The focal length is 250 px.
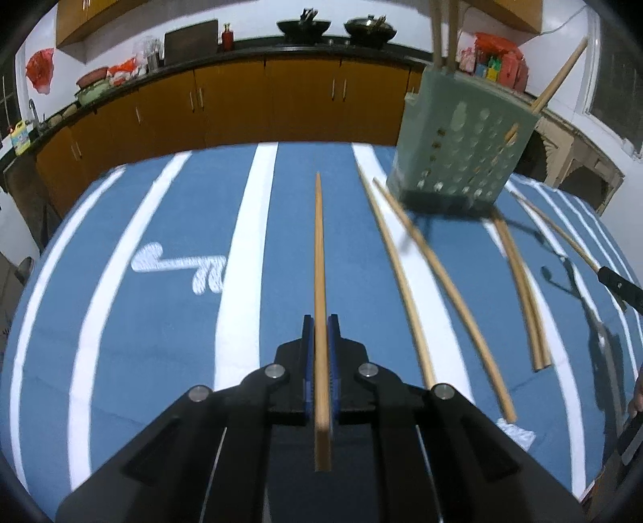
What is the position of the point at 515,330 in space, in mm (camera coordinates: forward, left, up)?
(151, -160, -56)

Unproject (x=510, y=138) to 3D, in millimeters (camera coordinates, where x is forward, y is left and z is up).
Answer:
(161, -183, 119)

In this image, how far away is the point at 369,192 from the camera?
24.9 centimetres

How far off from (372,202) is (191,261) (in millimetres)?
177

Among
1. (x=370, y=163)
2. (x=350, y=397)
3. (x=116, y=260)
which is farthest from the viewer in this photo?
(x=370, y=163)

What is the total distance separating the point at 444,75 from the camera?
0.413 ft

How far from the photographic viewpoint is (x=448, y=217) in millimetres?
236

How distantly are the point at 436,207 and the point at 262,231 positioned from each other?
17.7 centimetres

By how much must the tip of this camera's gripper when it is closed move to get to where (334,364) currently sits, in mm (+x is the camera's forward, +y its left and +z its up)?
(-49, -5, -1)

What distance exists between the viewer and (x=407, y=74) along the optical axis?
0.976 m

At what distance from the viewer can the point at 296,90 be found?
104.7cm

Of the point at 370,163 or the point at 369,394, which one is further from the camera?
the point at 370,163

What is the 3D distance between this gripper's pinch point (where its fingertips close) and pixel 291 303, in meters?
0.039

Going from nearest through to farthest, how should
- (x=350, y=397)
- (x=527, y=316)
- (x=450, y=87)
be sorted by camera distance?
(x=350, y=397) < (x=450, y=87) < (x=527, y=316)

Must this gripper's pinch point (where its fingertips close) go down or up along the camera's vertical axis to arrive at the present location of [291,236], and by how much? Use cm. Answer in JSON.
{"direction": "up", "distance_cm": 5.6}

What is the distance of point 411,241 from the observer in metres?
0.208

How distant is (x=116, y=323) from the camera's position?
0.452ft

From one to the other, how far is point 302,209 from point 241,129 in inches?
49.53

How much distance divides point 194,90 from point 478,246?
56.11 inches

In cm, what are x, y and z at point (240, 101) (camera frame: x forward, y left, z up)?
(105.4, 42.1, 84.9)

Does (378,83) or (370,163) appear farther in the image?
(378,83)

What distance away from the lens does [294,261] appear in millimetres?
187

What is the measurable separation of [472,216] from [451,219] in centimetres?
3.8

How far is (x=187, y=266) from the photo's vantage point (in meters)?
0.178

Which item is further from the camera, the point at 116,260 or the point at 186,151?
the point at 186,151

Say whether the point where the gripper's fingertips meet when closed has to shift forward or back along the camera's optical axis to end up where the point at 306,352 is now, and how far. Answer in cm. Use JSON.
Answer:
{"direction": "back", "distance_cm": 4.4}

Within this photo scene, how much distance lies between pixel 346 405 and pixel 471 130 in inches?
8.78
